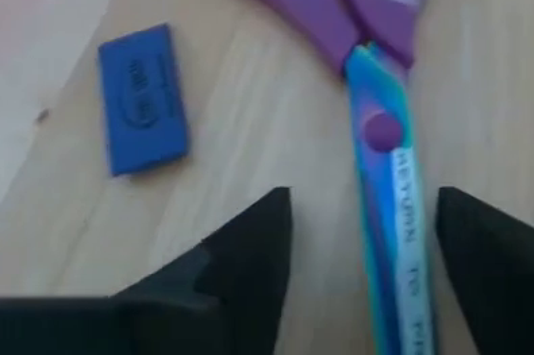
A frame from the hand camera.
Query: Is the blue eraser right or left of the gripper's fingertips from this viewpoint?
Result: left
Query: In this image, would the blue eraser be right or left of the scissors?
Result: left
Query: For reaching the scissors, does the blue eraser go up or down in the picture?
Result: up
